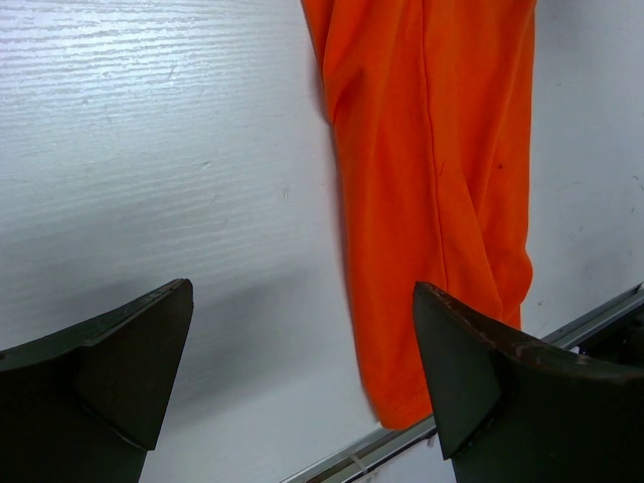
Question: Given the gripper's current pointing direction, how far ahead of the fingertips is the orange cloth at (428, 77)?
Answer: approximately 16.0 centimeters

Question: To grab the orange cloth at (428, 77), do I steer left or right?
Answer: right

